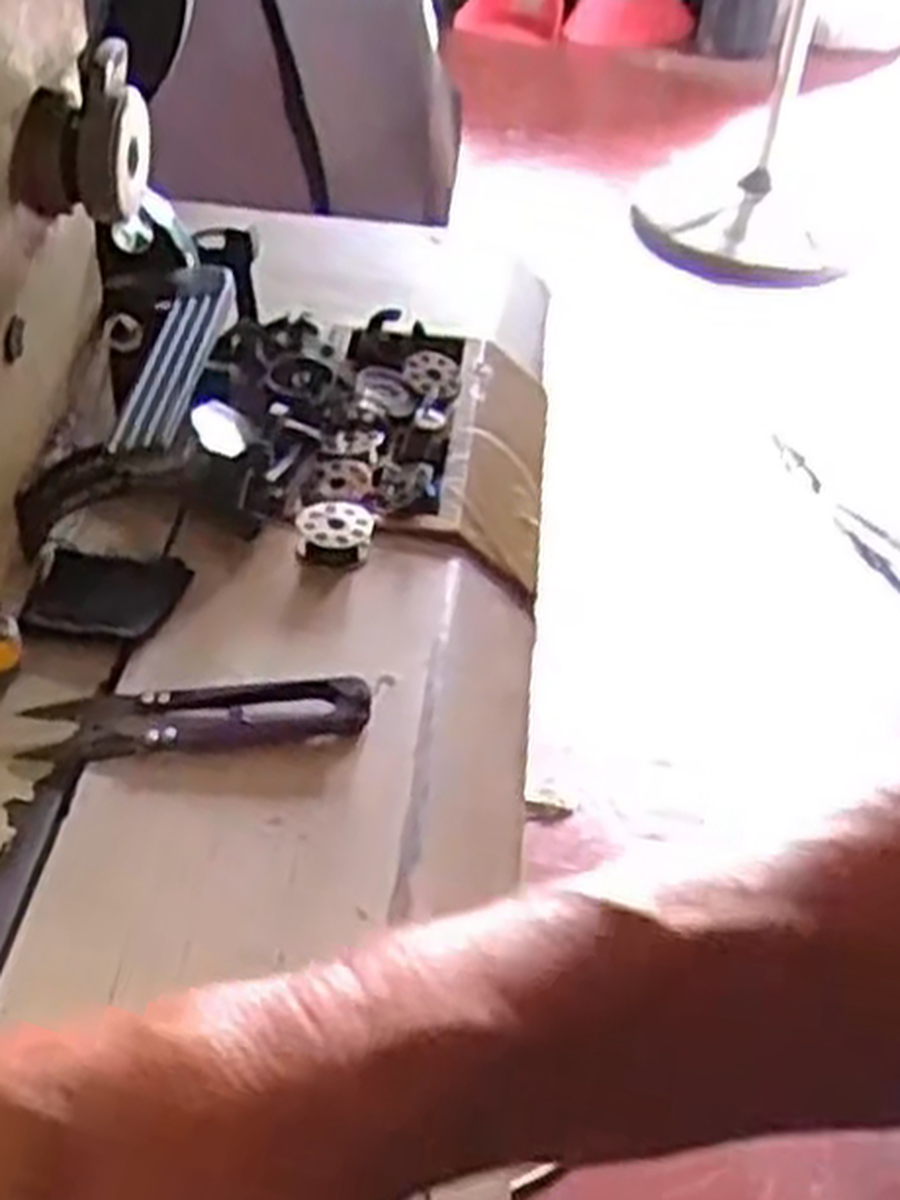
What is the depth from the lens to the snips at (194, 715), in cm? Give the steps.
Edges: (20, 750), (369, 722)
Physical size across the view ~ 10.2 cm
Apparent size = sqrt((369 - 20)**2 + (750 - 722)**2) = 350 px
Focal length ~ 1430 px
Distance from the camera = focal length * physical size / apparent size = 1430 * 10.2 / 350 = 41.7 cm
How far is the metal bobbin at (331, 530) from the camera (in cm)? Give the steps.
Edges: (294, 520), (378, 520)
Physical size across the view ~ 2.8 cm
Apparent size = 378 - 294 = 84 px
Distance from the camera = focal length * physical size / apparent size = 1430 * 2.8 / 84 = 47.7 cm
